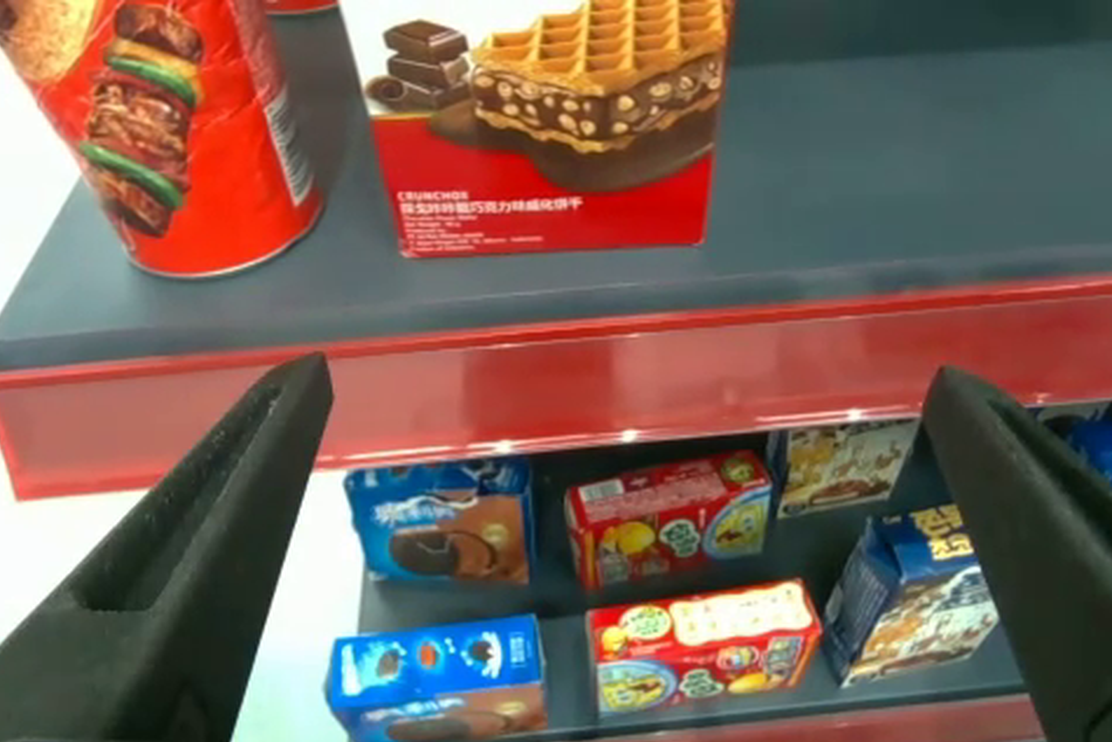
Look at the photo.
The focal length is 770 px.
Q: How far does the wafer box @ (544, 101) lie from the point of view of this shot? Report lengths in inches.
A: roughly 7.9 in
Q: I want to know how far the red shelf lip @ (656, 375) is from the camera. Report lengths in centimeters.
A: roughly 22.7 cm
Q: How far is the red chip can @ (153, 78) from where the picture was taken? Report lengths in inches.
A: roughly 7.7 in
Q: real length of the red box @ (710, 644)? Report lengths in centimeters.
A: roughly 14.3 cm
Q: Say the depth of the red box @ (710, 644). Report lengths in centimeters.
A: roughly 48.0 cm
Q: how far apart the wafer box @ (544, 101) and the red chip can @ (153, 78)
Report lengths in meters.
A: roughly 0.101 m
